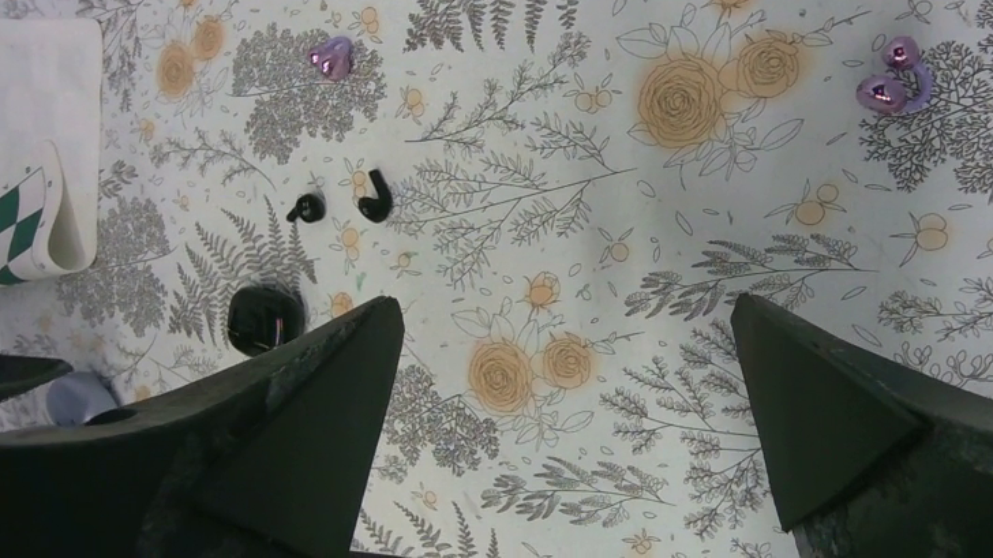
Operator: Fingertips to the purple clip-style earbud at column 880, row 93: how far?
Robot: 6.6 inches in a straight line.
